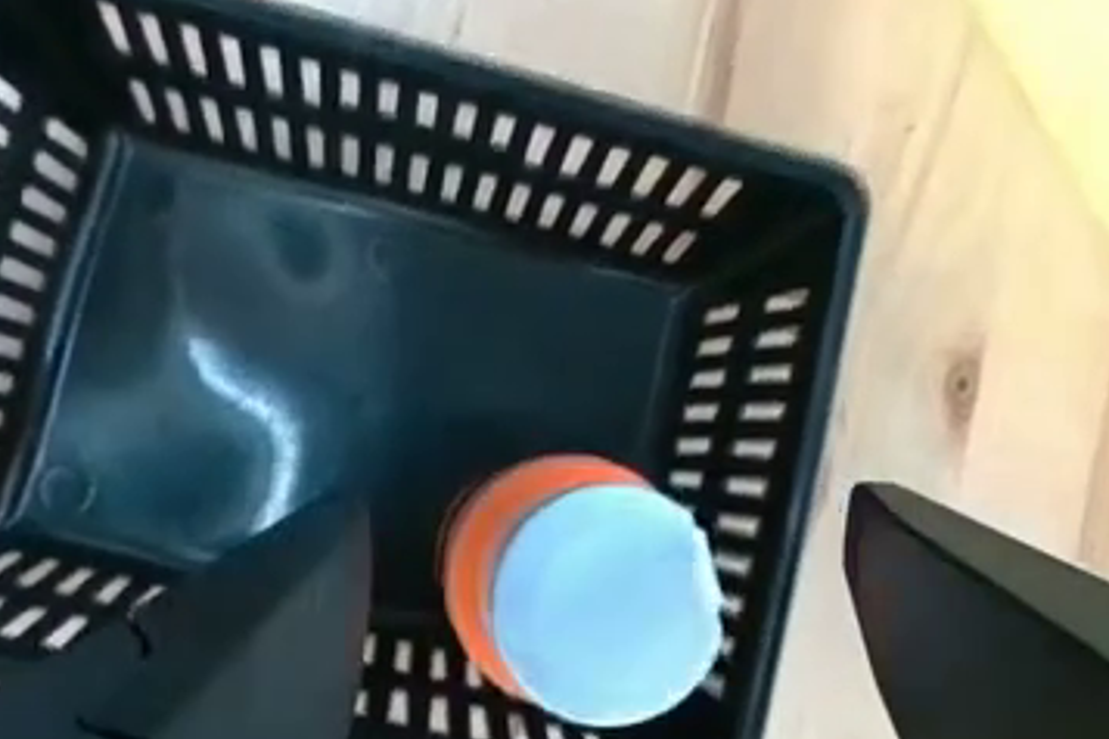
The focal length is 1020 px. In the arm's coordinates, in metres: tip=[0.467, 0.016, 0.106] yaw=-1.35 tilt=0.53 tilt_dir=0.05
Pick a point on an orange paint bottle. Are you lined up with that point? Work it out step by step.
Orange paint bottle: at (585, 594)
Spot straight below the gripper: (627, 543)
Gap right in the image ≈ -0.004 m
Gap up in the image ≈ -0.006 m
Image right, in the arm's axes = (cos(yaw), sin(yaw)) = (cos(-1.35), sin(-1.35)) = (0.219, -0.976)
Image up, in the arm's axes = (-sin(yaw), cos(yaw)) = (0.976, 0.219)
Move = gap right · image right + gap up · image up = -0.004 · (0.219, -0.976) + (-0.006) · (0.976, 0.219) = (-0.007, 0.003) m
Goal = tip + move = (0.467, 0.016) + (-0.007, 0.003) = (0.460, 0.019) m
Length of the move = √((-0.007)² + 0.003²) = 0.008 m
Lined up (within 0.02 m)? 0.008 < 0.02, so yes
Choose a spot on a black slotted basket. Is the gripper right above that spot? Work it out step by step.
Black slotted basket: at (13, 222)
Spot straight below the gripper: (627, 543)
Gap right in the image ≈ -0.099 m
Gap up in the image ≈ 0.056 m
Image right, in the arm's axes = (cos(yaw), sin(yaw)) = (cos(-1.35), sin(-1.35)) = (0.219, -0.976)
Image up, in the arm's axes = (-sin(yaw), cos(yaw)) = (0.976, 0.219)
Move = gap right · image right + gap up · image up = -0.099 · (0.219, -0.976) + 0.056 · (0.976, 0.219) = (0.033, 0.109) m
Goal = tip + move = (0.467, 0.016) + (0.033, 0.109) = (0.500, 0.125) m
Length of the move = √(0.033² + 0.109²) = 0.114 m
Lined up (within 0.02 m)? 0.114 ≥ 0.02, so no
